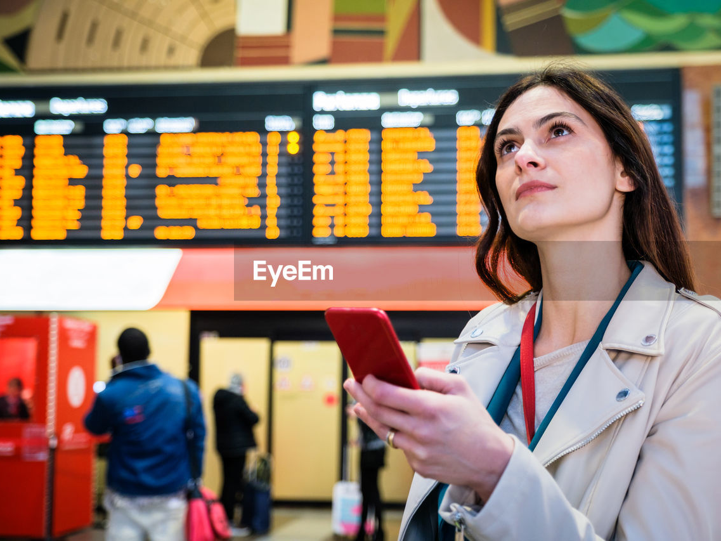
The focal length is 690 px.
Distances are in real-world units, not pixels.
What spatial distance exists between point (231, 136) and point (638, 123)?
2767 millimetres

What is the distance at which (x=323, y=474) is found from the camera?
376 inches

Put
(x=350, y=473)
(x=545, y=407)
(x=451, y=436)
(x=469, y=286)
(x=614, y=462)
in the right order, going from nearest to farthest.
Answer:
(x=451, y=436)
(x=614, y=462)
(x=545, y=407)
(x=469, y=286)
(x=350, y=473)

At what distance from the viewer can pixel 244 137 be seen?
371 cm

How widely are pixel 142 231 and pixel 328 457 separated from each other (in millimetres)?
6537

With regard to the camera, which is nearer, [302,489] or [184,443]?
[184,443]

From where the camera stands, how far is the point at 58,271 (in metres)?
3.77

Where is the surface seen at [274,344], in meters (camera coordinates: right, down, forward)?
(-1.22, 1.05, 9.77)

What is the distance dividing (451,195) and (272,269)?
2.46m

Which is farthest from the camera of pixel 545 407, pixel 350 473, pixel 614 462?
pixel 350 473

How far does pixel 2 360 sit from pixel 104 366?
308cm

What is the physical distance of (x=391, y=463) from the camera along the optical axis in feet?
29.8

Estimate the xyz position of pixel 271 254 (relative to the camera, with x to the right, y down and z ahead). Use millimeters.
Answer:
(-170, -31, 1304)

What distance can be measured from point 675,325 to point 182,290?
3514 mm

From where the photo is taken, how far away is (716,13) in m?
3.89

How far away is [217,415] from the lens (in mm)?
7158

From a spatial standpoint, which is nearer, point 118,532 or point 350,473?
point 118,532

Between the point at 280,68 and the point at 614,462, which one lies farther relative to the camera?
the point at 280,68

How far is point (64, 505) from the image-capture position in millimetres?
6360

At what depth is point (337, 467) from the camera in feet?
31.1

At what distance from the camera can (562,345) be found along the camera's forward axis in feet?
4.16

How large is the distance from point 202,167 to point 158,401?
1.38 metres

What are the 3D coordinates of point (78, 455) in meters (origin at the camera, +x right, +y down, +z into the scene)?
(-2.73, 1.79, 6.63)
